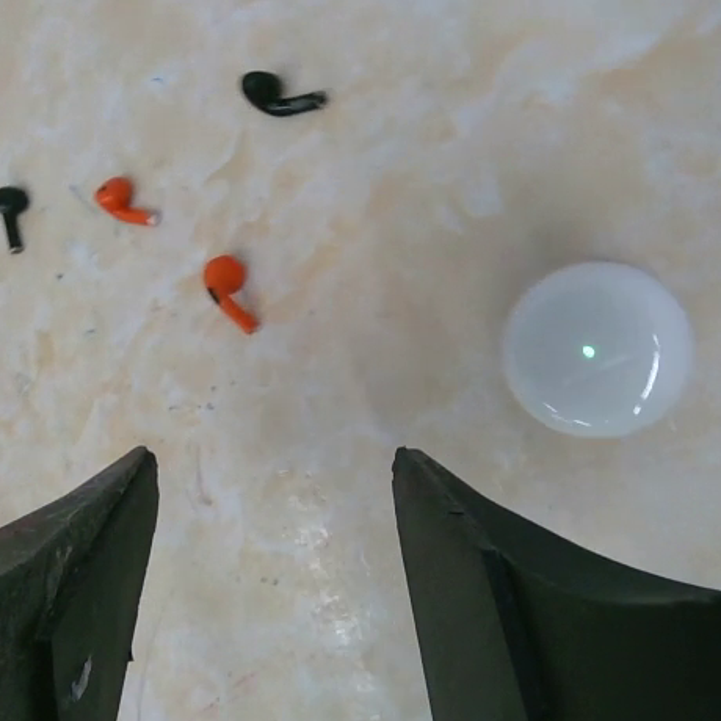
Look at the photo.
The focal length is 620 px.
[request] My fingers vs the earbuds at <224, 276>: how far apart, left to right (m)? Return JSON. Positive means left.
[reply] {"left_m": 0.023}
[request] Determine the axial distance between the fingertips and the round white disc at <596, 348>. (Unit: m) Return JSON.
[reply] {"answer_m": 0.038}
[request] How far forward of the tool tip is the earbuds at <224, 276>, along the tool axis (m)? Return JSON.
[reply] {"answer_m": 0.103}
